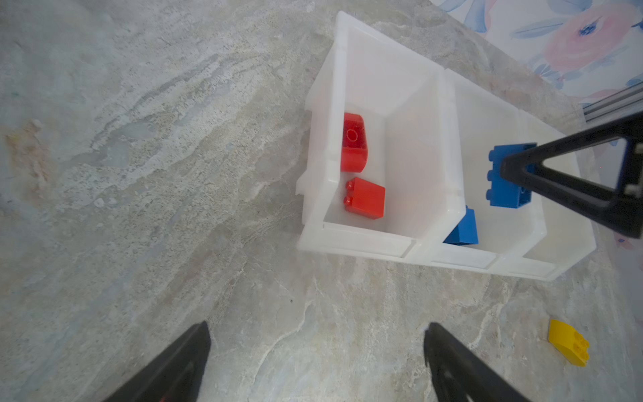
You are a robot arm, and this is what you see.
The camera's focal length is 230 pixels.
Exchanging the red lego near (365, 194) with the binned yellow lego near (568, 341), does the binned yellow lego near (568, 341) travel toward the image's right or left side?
left
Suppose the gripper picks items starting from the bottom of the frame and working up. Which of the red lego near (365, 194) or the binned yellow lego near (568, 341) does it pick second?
the red lego
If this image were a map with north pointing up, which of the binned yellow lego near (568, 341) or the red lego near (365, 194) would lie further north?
the red lego
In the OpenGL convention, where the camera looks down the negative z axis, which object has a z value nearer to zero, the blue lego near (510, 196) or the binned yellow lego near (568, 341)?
the blue lego
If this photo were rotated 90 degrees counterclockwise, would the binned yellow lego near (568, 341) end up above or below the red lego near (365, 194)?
above
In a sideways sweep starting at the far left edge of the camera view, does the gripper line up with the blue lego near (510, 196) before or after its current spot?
after
